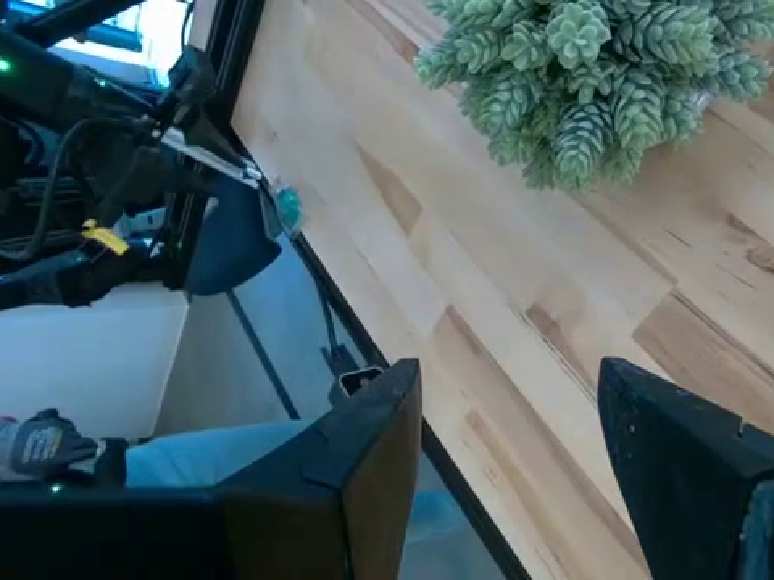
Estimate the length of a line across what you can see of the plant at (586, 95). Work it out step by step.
Physical size ≈ 12.0 cm
Endpoints: (463, 95), (760, 95)
Size in the image = 760 − 463 = 297 px
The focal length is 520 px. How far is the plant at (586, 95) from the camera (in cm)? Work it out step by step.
Distance from the camera = focal length × physical size ÷ size in the image = 520 × 12.0 ÷ 297 = 21.0 cm
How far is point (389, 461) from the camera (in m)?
0.08
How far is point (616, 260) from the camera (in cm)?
31.4
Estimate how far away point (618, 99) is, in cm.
19.9
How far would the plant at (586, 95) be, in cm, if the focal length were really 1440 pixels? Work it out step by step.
Distance from the camera = focal length × physical size ÷ size in the image = 1440 × 12.0 ÷ 297 = 58.2 cm
